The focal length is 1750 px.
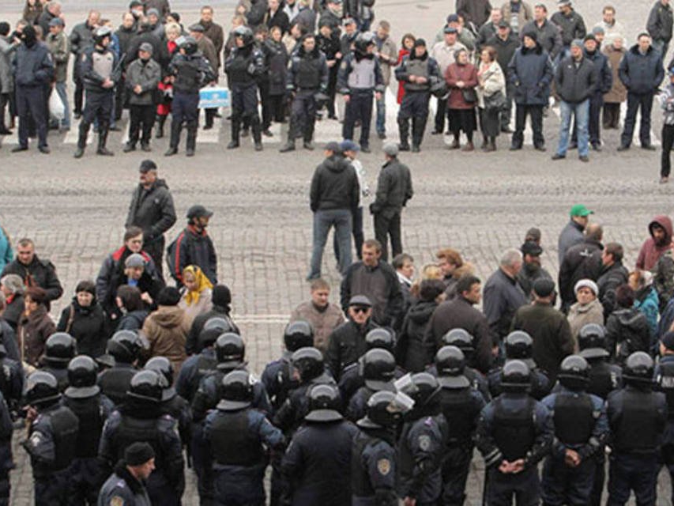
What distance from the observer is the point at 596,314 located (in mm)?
16081

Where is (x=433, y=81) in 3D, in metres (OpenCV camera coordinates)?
(1.44, -2.57, 26.24)

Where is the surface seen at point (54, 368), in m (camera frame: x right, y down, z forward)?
(-2.27, 0.92, 14.13)

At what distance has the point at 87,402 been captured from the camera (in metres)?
13.5

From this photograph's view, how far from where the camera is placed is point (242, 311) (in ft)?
64.2

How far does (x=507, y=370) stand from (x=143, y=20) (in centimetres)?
1529

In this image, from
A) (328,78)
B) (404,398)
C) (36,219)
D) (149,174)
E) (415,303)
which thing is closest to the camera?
(404,398)

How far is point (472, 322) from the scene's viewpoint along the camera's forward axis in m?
15.3

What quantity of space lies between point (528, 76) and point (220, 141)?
486cm

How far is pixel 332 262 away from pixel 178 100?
5421mm

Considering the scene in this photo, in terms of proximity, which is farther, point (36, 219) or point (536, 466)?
point (36, 219)

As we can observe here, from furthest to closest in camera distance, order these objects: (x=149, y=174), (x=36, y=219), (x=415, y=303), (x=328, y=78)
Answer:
(x=328, y=78) → (x=36, y=219) → (x=149, y=174) → (x=415, y=303)

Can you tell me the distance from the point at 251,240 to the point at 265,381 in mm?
7970

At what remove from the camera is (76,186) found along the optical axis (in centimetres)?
2455

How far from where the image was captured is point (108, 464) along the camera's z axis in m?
13.4

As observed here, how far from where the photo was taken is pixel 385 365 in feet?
43.5

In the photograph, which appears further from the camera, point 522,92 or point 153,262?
point 522,92

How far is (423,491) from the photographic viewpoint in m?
13.4

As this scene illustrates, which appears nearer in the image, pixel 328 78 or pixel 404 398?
pixel 404 398

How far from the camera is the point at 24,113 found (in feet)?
85.7

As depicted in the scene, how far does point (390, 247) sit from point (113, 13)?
15.8 m

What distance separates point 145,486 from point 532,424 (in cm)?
302

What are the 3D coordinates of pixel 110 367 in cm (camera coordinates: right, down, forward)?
(-190, 95, 1467)
